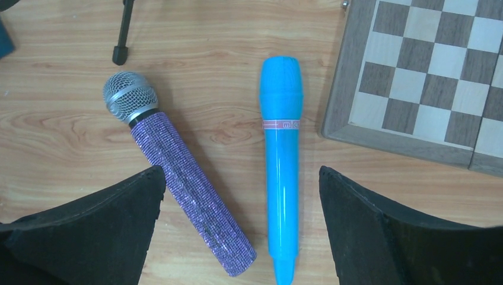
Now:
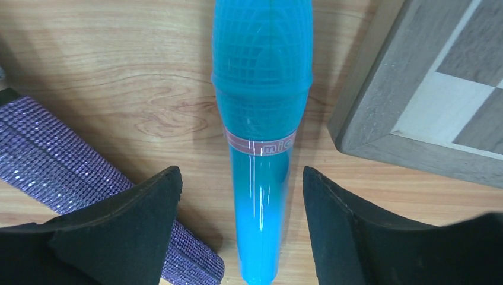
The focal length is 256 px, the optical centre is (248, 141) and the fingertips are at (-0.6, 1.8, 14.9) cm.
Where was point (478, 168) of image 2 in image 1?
[403, 144]
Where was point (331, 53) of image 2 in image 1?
[313, 94]
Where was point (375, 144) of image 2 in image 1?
[342, 130]
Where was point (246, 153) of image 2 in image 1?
[274, 128]
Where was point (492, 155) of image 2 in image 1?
[406, 135]
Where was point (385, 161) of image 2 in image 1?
[350, 141]
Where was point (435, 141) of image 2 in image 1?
[372, 127]
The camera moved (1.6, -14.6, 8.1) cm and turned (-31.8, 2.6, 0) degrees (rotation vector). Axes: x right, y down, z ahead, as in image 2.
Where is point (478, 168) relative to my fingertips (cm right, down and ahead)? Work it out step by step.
Same point in image 1: (403, 144)
Lens distortion: small
Corrected for the turn = (403, 144) rotated by (31.8, -2.6, 0) degrees = (411, -11)
Parallax in y = -11 − 168 = -179 px
Pixels from centre = -11 − 141 = -152 px
Depth = (focal length × move down − pixels from centre × move ahead) ÷ parallax = (256 × (-14.6) − (-152) × 8.1) ÷ (-179) = (-3737.6 − (-1231.2)) ÷ (-179) = -2506.4 ÷ (-179) = 14.0 cm
Right of the camera = (x − centre x) × depth ÷ focal length = (478 − 248) × 14.0 ÷ 256 = 12.6 cm
Down from the camera = (y − centre y) × depth ÷ focal length = (168 − 141) × 14.0 ÷ 256 = 1.5 cm
Offset = (right, down, depth) − fingertips = (12.6, 1.5, 14.0) − (-0.6, 1.8, 14.9) = (13.2, -0.3, -0.9) cm
If I closed now, would that point be between the fingertips? no
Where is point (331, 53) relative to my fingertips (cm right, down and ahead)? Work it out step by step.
Same point in image 1: (313, 94)
Lens distortion: small
Corrected for the turn = (313, 94) rotated by (31.8, -2.6, 0) degrees = (319, -89)
Parallax in y = -89 − 53 = -142 px
Pixels from centre = -89 − 141 = -230 px
Depth = (focal length × move down − pixels from centre × move ahead) ÷ parallax = (256 × (-14.6) − (-230) × 8.1) ÷ (-142) = (-3737.6 − (-1863)) ÷ (-142) = -1874.6 ÷ (-142) = 13.2 cm
Right of the camera = (x − centre x) × depth ÷ focal length = (331 − 248) × 13.2 ÷ 256 = 4.3 cm
Down from the camera = (y − centre y) × depth ÷ focal length = (53 − 141) × 13.2 ÷ 256 = -4.5 cm
Offset = (right, down, depth) − fingertips = (4.3, -4.5, 13.2) − (-0.6, 1.8, 14.9) = (4.9, -6.3, -1.7) cm
If I closed now, would that point be between the fingertips? no
